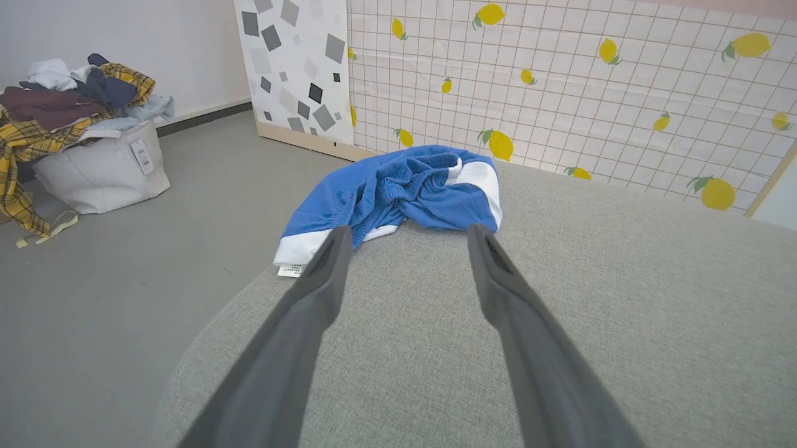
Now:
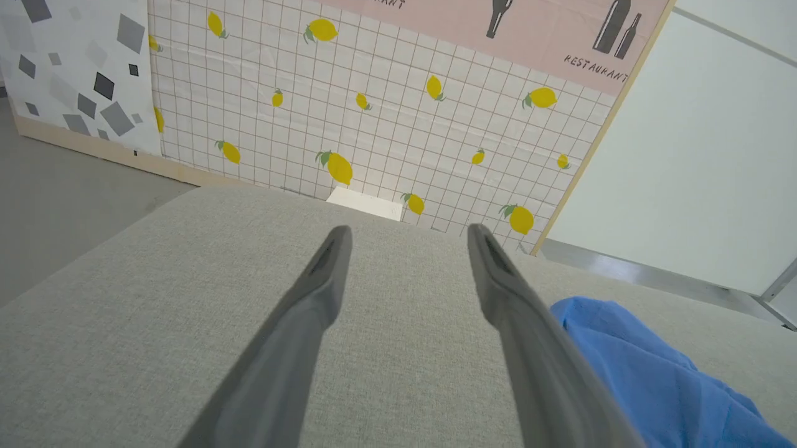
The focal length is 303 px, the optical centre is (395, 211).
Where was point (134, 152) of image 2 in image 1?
[334, 143]
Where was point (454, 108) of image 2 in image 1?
[632, 70]
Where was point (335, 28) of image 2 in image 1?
[502, 10]
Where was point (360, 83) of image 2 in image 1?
[526, 58]
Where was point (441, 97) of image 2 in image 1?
[616, 60]
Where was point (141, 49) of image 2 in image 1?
[342, 60]
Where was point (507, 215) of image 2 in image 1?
[697, 189]
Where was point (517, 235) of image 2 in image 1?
[711, 213]
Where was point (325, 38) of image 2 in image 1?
[493, 22]
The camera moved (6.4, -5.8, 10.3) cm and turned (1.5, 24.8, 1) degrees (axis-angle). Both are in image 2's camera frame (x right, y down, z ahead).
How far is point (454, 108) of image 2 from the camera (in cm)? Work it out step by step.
In image 1: (632, 70)
Lens distortion: too large to triangulate
Estimated depth ≈ 80.8 cm
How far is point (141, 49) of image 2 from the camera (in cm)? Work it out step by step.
In image 1: (342, 60)
Lens distortion: too large to triangulate
Estimated depth ≈ 79.4 cm
